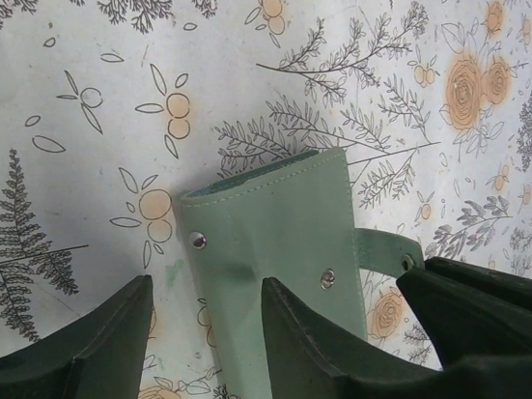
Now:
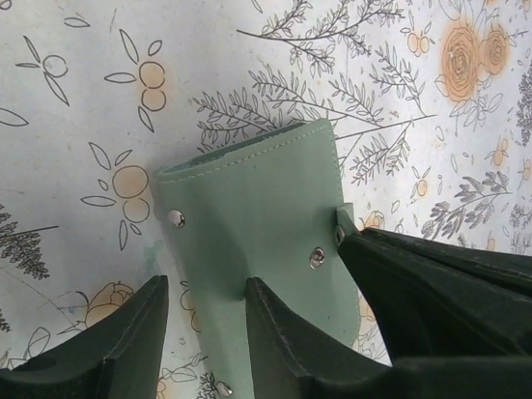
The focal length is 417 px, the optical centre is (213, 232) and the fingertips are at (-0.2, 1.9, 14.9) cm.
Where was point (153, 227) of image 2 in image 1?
[175, 247]
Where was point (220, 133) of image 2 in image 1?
[239, 160]
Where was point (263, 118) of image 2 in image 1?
[278, 145]
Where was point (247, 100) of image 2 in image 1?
[264, 129]
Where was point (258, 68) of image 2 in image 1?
[275, 98]
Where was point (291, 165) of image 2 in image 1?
[306, 191]
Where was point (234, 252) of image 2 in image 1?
[249, 272]
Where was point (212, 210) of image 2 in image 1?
[231, 232]
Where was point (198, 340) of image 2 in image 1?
[212, 354]
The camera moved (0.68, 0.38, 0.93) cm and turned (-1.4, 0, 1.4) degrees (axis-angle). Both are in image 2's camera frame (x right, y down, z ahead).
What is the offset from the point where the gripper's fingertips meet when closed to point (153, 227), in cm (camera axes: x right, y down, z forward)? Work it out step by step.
Match in image 1: (175, 247)
Lens distortion: small
Corrected for the turn = (175, 247) rotated by (1.4, 0, -1.4) degrees = (175, 238)
Shift in x = 175 - 153 = 22 px
Pixels from centre = 175 - 213 = -38 px
Depth = (focal length * move right - pixels from centre * move ahead) / shift = (417 * 0.68 - (-38) * 0.93) / 22 = (283.56 - (-35.34)) / 22 = 318.9 / 22 = 14.5 cm
Right of the camera = (x - centre x) * depth / focal length = (153 - 213) * 14.5 / 417 = -2.1 cm
Down from the camera = (y - centre y) * depth / focal length = (227 - 232) * 14.5 / 417 = -0.2 cm
Offset = (right, down, depth) - fingertips = (-2.1, -0.2, 14.5) - (-0.2, 1.9, 14.9) = (-1.9, -2.1, -0.4) cm
Would closing now pinch that exact spot? maybe
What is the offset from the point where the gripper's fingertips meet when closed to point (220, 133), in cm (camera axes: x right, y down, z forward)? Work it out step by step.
Match in image 1: (239, 160)
Lens distortion: small
Corrected for the turn = (239, 160) rotated by (1.4, 0, -1.4) degrees = (237, 149)
Shift in x = 237 - 220 = 17 px
Pixels from centre = 237 - 213 = 24 px
Depth = (focal length * move right - pixels from centre * move ahead) / shift = (417 * 0.68 - 24 * 0.93) / 17 = (283.56 - 22.32) / 17 = 261.24 / 17 = 15.4 cm
Right of the camera = (x - centre x) * depth / focal length = (220 - 213) * 15.4 / 417 = 0.3 cm
Down from the camera = (y - centre y) * depth / focal length = (133 - 232) * 15.4 / 417 = -3.7 cm
Offset = (right, down, depth) - fingertips = (0.3, -3.7, 15.4) - (-0.2, 1.9, 14.9) = (0.5, -5.6, 0.5) cm
Would closing now pinch that exact spot? no
